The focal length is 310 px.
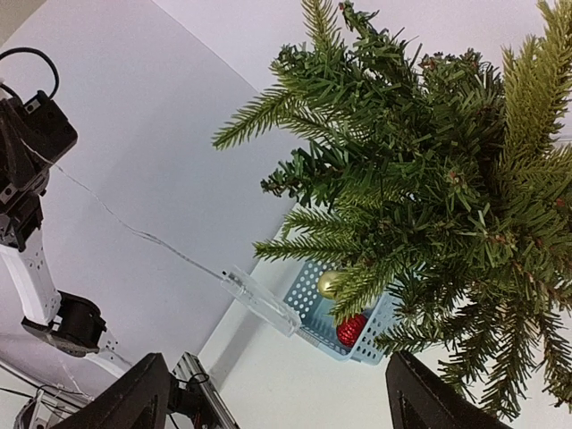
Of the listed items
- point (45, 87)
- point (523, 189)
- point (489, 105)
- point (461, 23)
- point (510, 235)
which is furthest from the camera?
point (45, 87)

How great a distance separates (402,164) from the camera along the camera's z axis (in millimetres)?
139

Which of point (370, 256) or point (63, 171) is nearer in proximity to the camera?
point (370, 256)

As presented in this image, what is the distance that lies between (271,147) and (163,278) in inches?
19.02

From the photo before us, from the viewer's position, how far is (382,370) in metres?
0.407

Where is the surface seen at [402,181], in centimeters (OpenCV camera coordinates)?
(6.2, -1.7, 14.6)

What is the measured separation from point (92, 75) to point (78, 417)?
0.827m

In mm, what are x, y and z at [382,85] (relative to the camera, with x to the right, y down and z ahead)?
(50, -63, 135)

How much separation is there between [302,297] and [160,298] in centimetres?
41.2

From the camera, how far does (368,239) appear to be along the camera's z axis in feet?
0.494

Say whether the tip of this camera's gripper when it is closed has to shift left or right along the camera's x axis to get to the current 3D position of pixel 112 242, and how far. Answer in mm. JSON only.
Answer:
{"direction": "left", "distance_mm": 419}

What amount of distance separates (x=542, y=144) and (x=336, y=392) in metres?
0.461

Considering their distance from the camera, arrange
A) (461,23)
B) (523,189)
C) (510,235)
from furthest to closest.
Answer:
(461,23) → (523,189) → (510,235)

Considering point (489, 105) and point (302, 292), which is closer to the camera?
point (489, 105)

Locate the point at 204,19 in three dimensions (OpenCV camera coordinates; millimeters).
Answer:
(-196, -509, 672)

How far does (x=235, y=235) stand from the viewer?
86.0 centimetres

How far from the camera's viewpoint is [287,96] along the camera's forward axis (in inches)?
6.67

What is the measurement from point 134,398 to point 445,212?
14.2 cm

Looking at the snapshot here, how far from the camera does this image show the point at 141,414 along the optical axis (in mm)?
73

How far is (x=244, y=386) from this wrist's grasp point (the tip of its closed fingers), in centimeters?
60.5

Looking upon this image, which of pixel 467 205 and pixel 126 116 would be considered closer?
pixel 467 205

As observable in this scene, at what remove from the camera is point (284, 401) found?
1.635 ft

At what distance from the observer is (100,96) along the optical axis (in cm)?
64.8

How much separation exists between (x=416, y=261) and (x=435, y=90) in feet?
0.272

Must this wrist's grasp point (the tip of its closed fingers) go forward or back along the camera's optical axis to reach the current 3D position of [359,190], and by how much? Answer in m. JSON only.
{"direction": "forward", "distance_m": 0.052}

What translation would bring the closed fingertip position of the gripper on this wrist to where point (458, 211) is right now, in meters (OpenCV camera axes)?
(0.081, -0.054, 0.029)

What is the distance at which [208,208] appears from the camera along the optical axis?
815 mm
